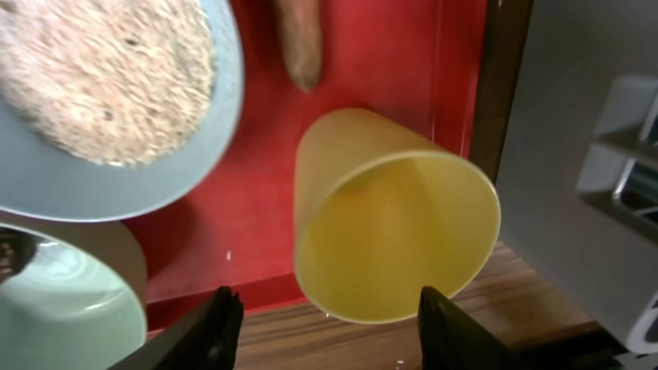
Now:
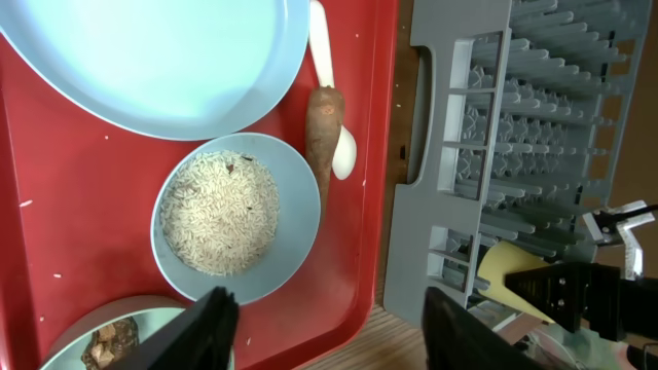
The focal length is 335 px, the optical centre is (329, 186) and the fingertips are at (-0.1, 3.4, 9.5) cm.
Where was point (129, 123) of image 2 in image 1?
out of view
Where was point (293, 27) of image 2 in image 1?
out of view
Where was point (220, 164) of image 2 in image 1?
out of view
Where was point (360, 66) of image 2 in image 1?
out of view
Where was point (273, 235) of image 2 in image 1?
[208, 98]
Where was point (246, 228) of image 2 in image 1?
[131, 83]
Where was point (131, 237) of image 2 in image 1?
out of view
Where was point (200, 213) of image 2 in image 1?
[31, 53]
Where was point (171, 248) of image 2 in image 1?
[15, 117]
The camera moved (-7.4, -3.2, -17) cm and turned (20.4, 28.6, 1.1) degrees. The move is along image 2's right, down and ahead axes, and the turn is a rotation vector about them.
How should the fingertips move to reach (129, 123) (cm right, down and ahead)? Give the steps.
Same point in image 1: out of view, so can't triangulate
Depth ~ 19.6 cm
Right of the camera ~ -11.9 cm
Down from the camera ~ -3.7 cm
From the fingertips = (right, down, depth) - fingertips = (-11.9, -3.7, 19.6) - (-0.1, 3.4, 9.5) = (-11.8, -7.1, 10.1) cm
Between the fingers? no
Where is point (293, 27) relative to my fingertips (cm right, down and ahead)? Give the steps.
Same point in image 1: out of view, so can't triangulate
Depth ~ 25.3 cm
Right of the camera = (x - centre x) * depth / focal length = (293 - 329) * 25.3 / 335 = -2.7 cm
Down from the camera = (y - centre y) * depth / focal length = (27 - 186) * 25.3 / 335 = -12.0 cm
From the fingertips = (right, down, depth) - fingertips = (-2.7, -12.0, 25.3) - (-0.1, 3.4, 9.5) = (-2.6, -15.4, 15.8) cm
Between the fingers? no
